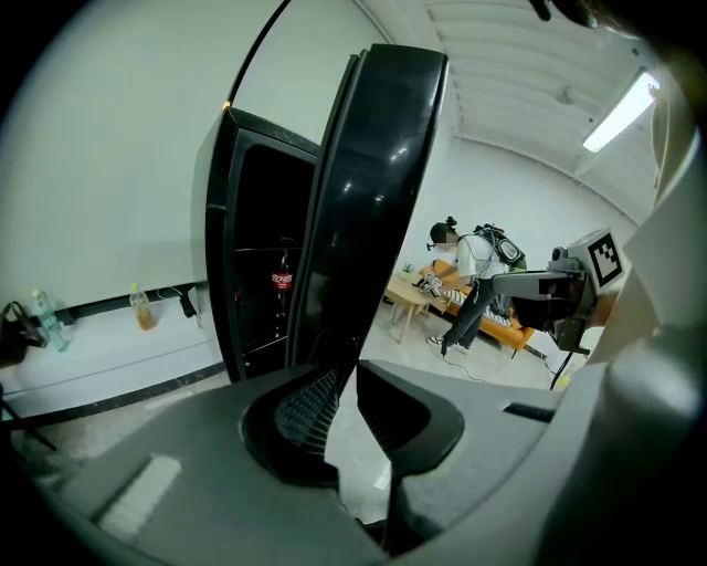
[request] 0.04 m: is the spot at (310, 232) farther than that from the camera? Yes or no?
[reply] yes
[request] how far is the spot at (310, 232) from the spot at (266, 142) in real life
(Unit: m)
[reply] 0.169 m
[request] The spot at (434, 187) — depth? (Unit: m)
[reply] 2.043 m
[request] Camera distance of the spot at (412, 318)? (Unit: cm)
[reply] 193.8 cm
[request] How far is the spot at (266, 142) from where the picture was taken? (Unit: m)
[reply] 0.150 m
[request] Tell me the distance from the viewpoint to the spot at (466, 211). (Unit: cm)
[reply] 219.6 cm
